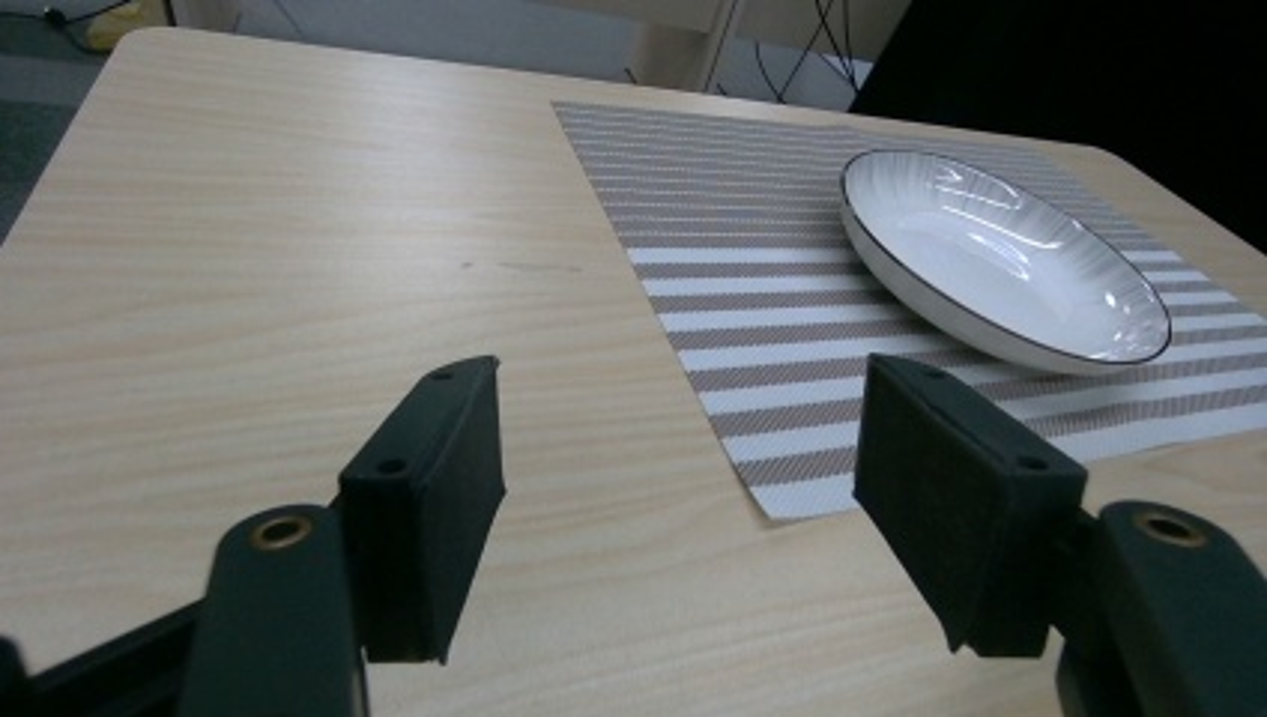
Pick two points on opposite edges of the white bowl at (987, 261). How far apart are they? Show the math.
Actual span ≈ 17.2 cm
Opposite edges: (844, 191), (1159, 348)
Span in pixels = √((1159 - 844)² + (348 - 191)²) = 352 px
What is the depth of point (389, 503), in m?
0.07
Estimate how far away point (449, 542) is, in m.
0.08
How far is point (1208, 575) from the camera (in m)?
0.06
